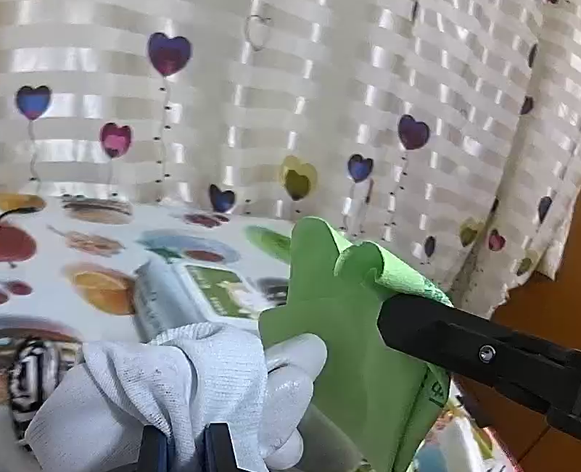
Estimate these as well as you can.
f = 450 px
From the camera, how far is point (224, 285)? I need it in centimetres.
34.5
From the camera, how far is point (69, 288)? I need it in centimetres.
36.9
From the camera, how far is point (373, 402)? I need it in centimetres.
15.8
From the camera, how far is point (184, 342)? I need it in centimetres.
12.6
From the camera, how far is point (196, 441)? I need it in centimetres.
10.8
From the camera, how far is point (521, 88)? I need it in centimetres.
82.8
